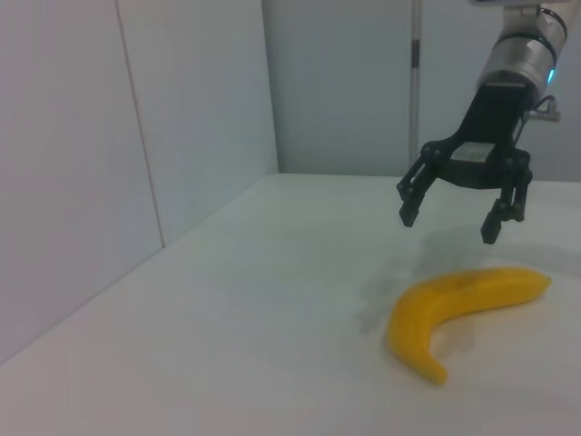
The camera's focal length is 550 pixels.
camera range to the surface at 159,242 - 0.68m
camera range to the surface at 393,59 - 0.84m
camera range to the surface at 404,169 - 0.90m
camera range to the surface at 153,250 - 0.67m
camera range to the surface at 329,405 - 0.40m
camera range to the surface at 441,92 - 0.83m
